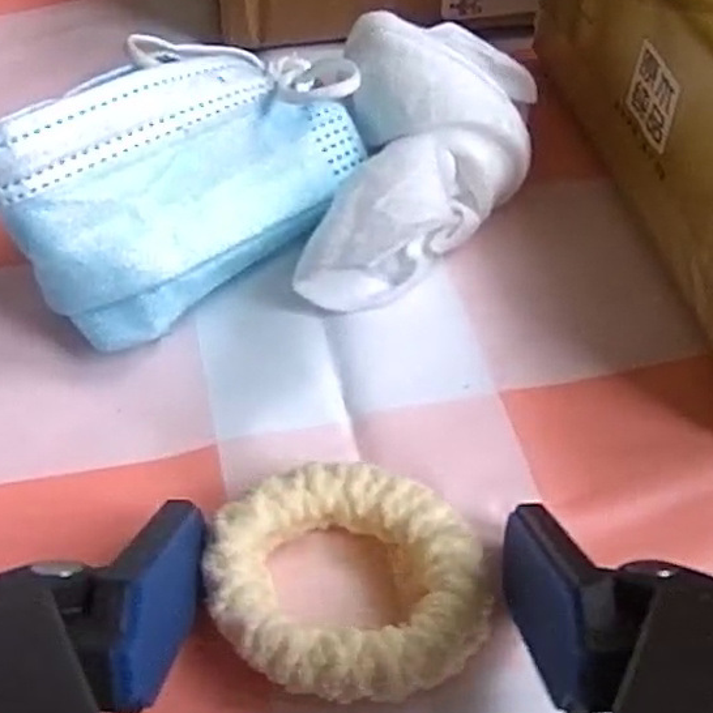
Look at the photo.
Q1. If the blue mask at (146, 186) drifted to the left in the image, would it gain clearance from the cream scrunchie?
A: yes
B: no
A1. A

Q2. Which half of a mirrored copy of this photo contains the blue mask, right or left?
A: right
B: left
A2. A

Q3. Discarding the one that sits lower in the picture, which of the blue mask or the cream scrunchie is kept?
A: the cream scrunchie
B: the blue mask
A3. B

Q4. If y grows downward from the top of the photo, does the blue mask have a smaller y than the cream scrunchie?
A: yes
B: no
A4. A

